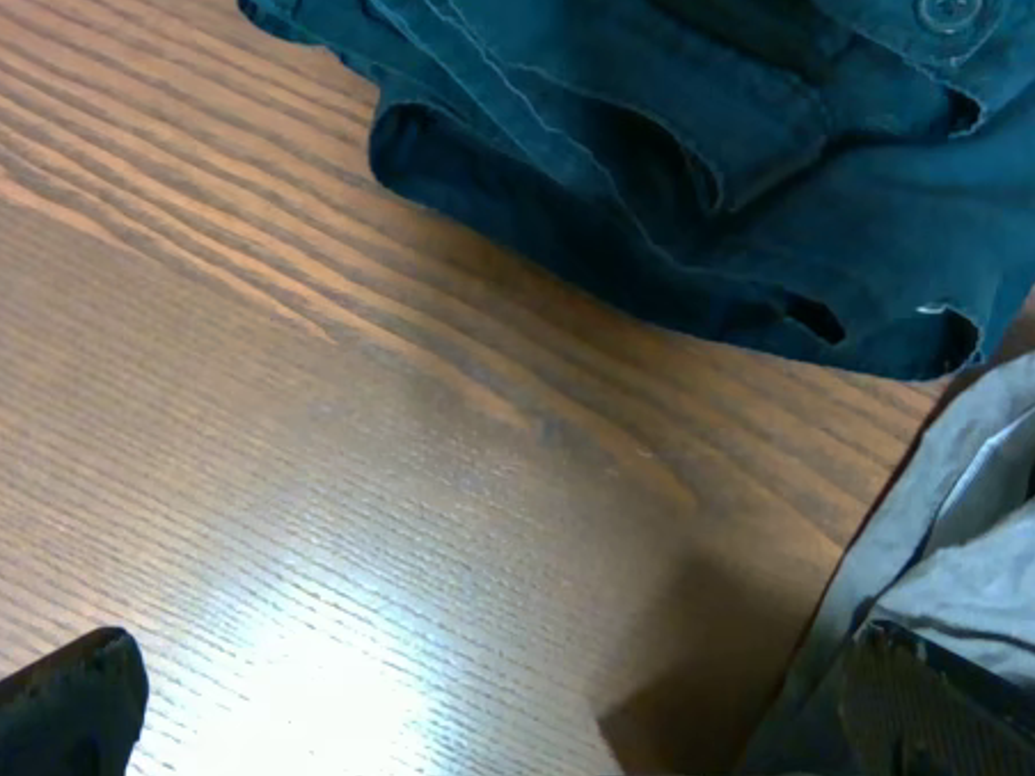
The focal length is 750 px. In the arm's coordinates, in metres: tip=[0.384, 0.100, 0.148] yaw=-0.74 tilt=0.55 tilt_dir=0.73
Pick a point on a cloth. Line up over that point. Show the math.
Cloth: at (798, 168)
Going straight down, the gripper lands at: (463, 543)
Offset right in the picture ≈ 0.087 m
Offset up in the picture ≈ 0.105 m
Picture right, in the arm's axes = (cos(yaw), sin(yaw)) = (cos(-0.74), sin(-0.74)) = (0.738, -0.674)
Picture up, in the arm's axes = (-sin(yaw), cos(yaw)) = (0.674, 0.738)
Move = offset right · picture right + offset up · picture up = 0.087 · (0.738, -0.674) + 0.105 · (0.674, 0.738) = (0.135, 0.019) m
Target = tip + move = (0.384, 0.100) + (0.135, 0.019) = (0.519, 0.119) m
Distance to move = √(0.135² + 0.019²) = 0.136 m
Lined up before moving (within 0.02 m)? 0.136 ≥ 0.02, so no
